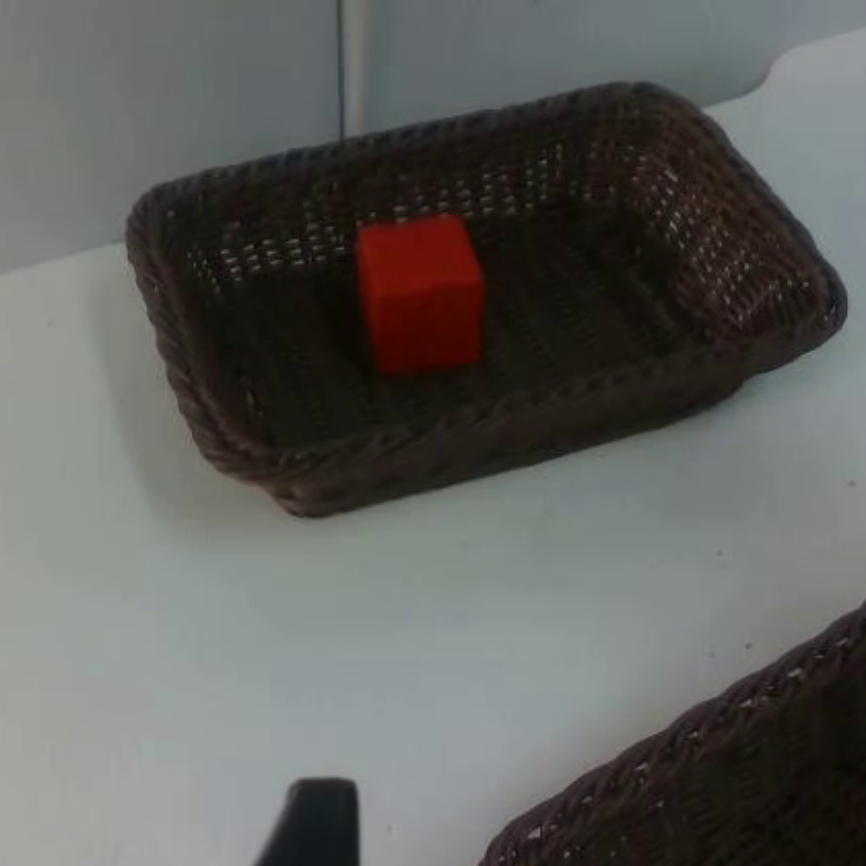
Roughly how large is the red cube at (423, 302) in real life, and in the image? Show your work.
Actual size: about 6.7 cm
Edges: (413, 222), (432, 367)
Size in pixels = sqrt((432 - 413)^2 + (367 - 222)^2) = 146 px
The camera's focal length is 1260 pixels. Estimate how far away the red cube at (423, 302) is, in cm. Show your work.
Distance from the camera = focal length * actual size / size in pixels = 1260 * 6.7 / 146 = 57.8 cm
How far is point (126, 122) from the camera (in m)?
0.633
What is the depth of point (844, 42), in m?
0.782
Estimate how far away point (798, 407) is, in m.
0.606
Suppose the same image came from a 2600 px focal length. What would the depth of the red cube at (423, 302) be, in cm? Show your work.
Distance from the camera = focal length * actual size / size in pixels = 2600 * 6.7 / 146 = 119.3 cm
